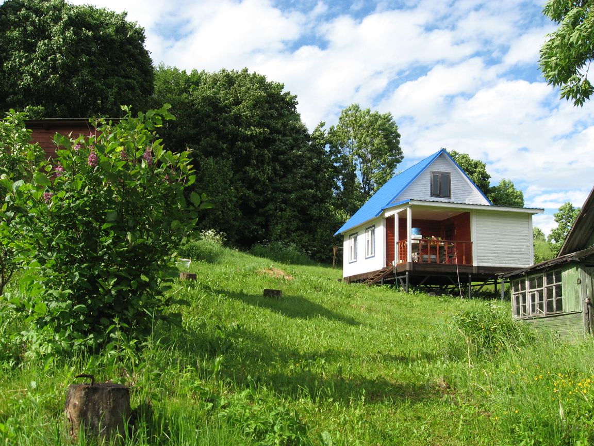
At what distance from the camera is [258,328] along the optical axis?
8.85m

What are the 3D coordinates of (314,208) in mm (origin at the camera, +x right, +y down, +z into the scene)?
(1280, -1089, 35812)

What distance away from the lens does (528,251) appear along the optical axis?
21984 mm

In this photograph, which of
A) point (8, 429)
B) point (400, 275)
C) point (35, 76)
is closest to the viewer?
point (8, 429)

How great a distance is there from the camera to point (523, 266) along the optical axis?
21516 millimetres

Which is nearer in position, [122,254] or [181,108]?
[122,254]

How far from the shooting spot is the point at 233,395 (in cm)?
500

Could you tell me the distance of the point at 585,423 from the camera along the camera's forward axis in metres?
5.07

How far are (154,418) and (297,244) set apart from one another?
30.9 metres

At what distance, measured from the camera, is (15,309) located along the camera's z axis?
193 inches

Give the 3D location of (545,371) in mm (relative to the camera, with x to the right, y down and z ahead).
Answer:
(3277, 1959, 6367)

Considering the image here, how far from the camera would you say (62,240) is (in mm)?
4801

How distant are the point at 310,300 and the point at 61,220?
9808 mm

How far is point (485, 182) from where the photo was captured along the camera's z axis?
38.1 metres

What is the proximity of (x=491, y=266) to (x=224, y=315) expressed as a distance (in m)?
15.7

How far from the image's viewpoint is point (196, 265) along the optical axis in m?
17.9

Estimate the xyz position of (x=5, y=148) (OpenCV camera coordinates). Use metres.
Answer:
(-4.38, -1.12, 7.26)

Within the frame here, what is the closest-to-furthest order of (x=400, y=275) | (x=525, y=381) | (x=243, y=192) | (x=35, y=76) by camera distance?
(x=525, y=381) → (x=400, y=275) → (x=35, y=76) → (x=243, y=192)

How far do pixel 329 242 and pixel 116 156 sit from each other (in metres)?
31.4

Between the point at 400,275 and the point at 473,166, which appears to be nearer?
the point at 400,275

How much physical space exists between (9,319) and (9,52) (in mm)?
25866

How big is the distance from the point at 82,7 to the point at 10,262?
1080 inches
